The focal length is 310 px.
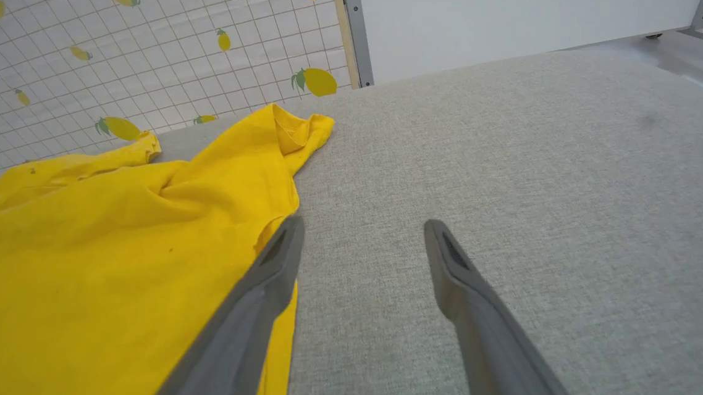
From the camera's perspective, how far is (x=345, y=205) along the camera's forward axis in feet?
0.612

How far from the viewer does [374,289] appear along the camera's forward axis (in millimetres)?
141

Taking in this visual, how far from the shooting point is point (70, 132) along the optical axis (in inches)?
33.47

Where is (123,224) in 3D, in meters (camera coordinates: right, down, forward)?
(-0.149, 0.018, 0.198)

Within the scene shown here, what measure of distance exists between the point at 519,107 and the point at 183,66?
801 millimetres

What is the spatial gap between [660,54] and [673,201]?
116.7 cm

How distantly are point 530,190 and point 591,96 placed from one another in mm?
152

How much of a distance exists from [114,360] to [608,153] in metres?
0.303

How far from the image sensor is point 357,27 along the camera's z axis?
0.868 m

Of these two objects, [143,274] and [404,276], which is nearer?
[404,276]

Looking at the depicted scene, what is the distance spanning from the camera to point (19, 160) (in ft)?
2.933

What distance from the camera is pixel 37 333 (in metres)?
0.156

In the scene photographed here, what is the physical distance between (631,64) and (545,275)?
310 millimetres

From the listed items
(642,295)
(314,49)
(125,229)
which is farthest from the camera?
(314,49)

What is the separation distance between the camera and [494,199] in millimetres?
172

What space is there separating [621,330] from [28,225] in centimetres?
33.1

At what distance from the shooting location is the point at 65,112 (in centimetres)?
81.3

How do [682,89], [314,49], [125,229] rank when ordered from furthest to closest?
[314,49]
[682,89]
[125,229]

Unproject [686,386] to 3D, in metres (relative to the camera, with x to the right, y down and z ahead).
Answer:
(0.116, 0.065, 0.097)

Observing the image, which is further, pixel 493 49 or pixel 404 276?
pixel 493 49

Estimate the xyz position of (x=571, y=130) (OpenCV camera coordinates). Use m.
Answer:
(0.160, -0.049, 0.217)

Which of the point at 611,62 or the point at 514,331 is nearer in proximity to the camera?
the point at 514,331

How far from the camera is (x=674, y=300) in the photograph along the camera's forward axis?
122 millimetres
